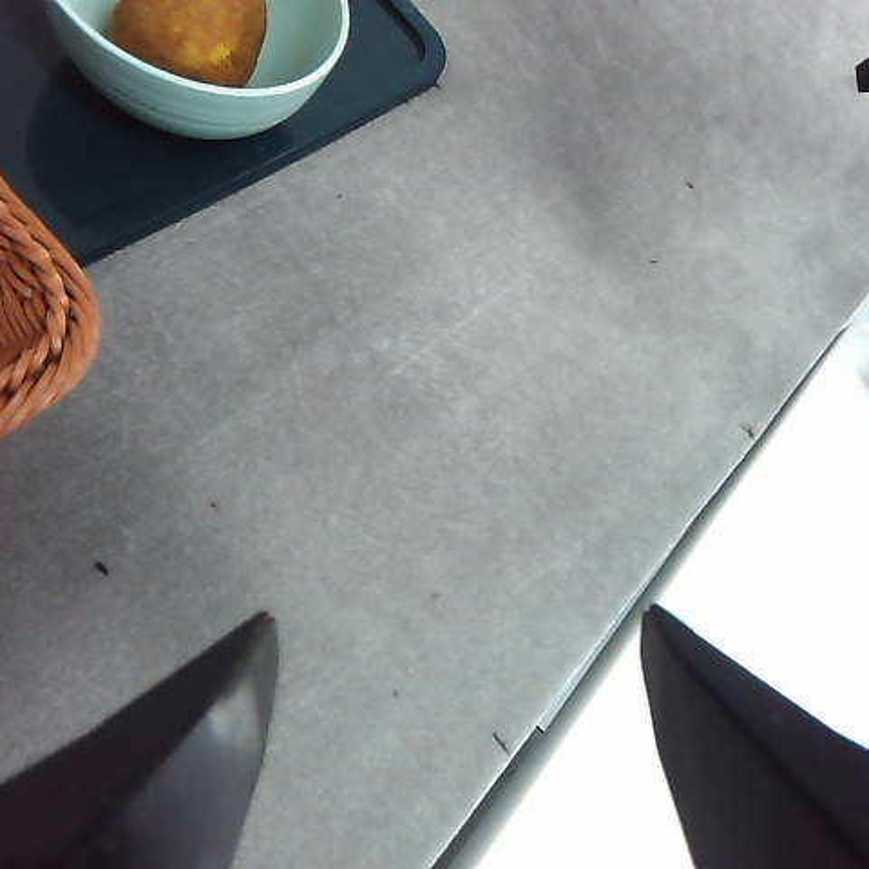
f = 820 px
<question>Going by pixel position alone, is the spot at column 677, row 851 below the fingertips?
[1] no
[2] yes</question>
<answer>[2]</answer>
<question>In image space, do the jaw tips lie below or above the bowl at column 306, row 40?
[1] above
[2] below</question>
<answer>[2]</answer>
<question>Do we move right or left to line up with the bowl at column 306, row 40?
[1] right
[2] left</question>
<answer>[2]</answer>
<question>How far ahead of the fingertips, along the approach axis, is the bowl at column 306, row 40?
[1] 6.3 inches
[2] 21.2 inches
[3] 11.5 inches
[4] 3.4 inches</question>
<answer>[3]</answer>
